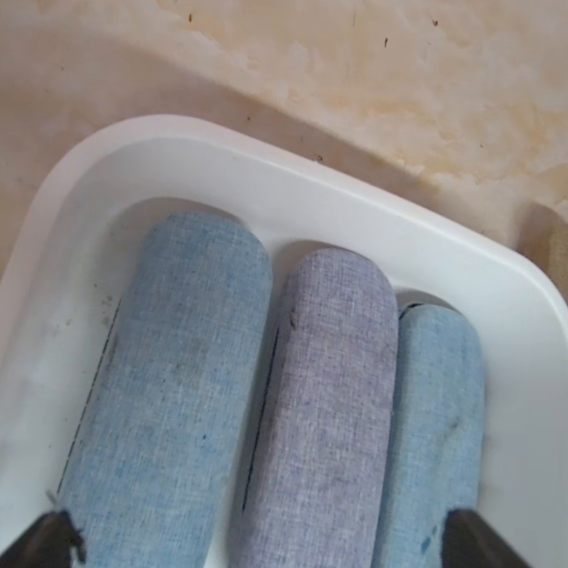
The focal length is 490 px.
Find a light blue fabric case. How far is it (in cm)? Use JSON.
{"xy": [148, 473], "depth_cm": 18.1}
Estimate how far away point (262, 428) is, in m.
0.211
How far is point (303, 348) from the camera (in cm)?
21.5
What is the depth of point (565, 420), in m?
0.226
